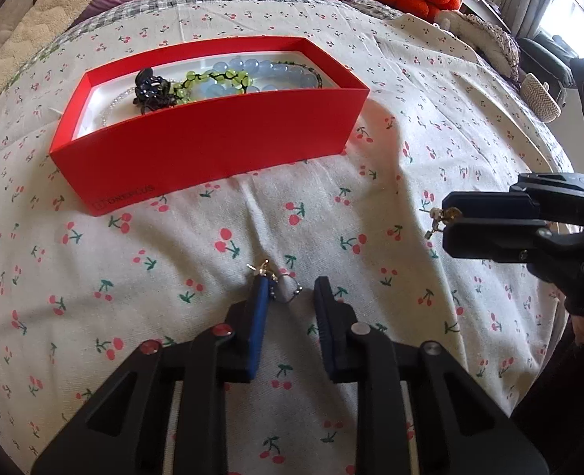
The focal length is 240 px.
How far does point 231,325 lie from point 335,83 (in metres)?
0.157

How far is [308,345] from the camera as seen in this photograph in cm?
10.8

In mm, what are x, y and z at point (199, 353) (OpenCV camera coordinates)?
(-29, 37, 65)

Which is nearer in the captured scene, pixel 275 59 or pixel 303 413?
pixel 303 413

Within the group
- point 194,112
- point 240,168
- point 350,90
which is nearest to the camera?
point 194,112

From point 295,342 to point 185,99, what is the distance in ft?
0.456

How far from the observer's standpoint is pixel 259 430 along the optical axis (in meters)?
0.085

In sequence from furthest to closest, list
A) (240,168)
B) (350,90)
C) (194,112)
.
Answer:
1. (240,168)
2. (350,90)
3. (194,112)

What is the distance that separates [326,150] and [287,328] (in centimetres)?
11.7

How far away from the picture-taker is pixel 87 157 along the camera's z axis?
0.253 ft

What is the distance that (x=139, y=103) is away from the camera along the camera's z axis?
0.109 m

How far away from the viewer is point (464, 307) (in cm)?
12.6

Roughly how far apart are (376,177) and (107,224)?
0.584 feet

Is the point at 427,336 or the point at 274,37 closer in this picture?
the point at 427,336

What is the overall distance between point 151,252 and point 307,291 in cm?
8.4

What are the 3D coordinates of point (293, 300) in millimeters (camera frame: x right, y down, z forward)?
(1, 31, 117)

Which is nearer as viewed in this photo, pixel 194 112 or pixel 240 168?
pixel 194 112

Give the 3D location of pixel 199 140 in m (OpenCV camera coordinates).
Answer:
(-0.046, -0.047, 0.106)

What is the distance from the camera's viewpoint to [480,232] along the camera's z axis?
0.077 m

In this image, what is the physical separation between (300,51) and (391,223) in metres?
0.156

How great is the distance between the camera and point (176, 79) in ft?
0.409

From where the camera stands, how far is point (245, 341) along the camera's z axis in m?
0.074

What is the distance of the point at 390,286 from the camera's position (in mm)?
131
